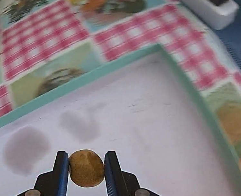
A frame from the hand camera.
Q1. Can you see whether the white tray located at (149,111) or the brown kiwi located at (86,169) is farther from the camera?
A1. The white tray, by depth.

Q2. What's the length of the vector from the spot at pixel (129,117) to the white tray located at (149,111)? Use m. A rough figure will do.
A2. It's about 0.02 m.

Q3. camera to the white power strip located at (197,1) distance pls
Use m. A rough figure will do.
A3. The depth is 0.23 m.

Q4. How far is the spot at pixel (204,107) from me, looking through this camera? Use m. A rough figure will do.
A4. I'd estimate 0.16 m.

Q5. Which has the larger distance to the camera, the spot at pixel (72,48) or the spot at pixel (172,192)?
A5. The spot at pixel (72,48) is further.

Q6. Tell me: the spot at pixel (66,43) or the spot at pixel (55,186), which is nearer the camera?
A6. It looks like the spot at pixel (55,186) is nearer.

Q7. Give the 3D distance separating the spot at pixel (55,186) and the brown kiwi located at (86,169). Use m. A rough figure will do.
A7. Estimated: 0.03 m.

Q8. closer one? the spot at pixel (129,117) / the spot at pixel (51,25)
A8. Going with the spot at pixel (129,117).

